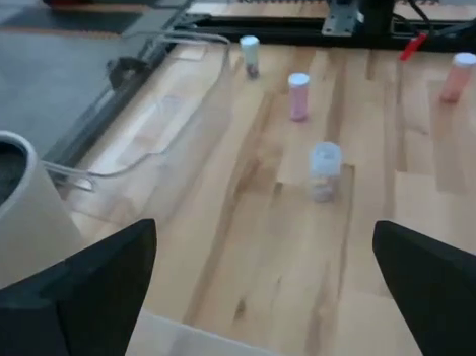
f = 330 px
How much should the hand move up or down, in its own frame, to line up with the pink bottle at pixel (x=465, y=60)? up by 5.3cm
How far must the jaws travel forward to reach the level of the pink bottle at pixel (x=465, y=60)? around 33.7cm
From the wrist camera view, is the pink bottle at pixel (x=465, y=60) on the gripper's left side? no
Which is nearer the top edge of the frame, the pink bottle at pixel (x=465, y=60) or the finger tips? the pink bottle at pixel (x=465, y=60)
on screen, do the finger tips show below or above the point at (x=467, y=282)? above
